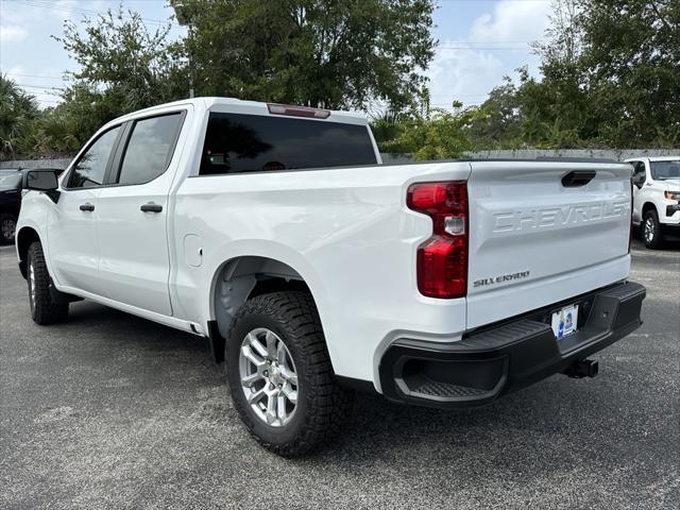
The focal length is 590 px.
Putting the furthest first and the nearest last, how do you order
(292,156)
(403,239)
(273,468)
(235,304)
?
(292,156) > (235,304) > (273,468) > (403,239)

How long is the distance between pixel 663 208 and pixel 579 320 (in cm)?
863

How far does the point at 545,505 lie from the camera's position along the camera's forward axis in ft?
8.30

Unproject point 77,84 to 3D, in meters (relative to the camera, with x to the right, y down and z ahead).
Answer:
(-9.52, -6.18, 21.42)

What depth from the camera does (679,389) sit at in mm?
3812

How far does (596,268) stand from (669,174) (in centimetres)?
951

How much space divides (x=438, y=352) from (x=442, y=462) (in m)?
0.93

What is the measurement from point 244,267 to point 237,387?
25.7 inches

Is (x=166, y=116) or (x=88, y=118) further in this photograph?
(x=88, y=118)

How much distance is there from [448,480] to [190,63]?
20.8 metres

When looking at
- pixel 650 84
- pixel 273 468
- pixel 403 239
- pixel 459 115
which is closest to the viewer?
pixel 403 239

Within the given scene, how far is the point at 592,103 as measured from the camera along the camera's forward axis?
20766 mm

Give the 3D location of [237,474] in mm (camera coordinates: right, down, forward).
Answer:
(-489, 1045, 2818)

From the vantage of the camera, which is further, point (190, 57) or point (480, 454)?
point (190, 57)

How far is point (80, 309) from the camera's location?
6.27 metres

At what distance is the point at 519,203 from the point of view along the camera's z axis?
2492 millimetres

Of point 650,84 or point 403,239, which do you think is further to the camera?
point 650,84

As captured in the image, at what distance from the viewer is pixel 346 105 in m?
22.0

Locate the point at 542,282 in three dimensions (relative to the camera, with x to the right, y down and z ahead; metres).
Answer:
(0.92, 0.12, 2.69)

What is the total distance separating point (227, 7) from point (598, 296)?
19.7m

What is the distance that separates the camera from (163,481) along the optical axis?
109 inches

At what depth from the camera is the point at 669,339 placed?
494cm

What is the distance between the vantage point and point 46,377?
4.20 metres
